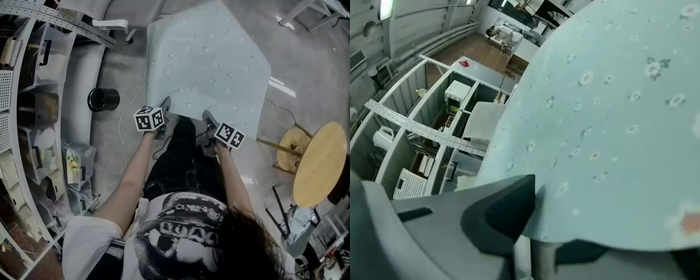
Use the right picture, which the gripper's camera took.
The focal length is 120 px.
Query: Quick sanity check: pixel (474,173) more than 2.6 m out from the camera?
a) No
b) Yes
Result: a
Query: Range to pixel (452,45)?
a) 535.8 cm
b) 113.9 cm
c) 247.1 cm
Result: c
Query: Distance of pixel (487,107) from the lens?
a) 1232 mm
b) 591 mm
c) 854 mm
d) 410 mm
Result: a
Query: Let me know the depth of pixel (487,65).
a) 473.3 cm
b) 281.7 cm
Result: b
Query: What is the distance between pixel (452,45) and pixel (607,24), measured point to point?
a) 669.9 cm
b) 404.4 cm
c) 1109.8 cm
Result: b
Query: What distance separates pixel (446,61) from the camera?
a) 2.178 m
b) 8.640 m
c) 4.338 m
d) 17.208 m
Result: a
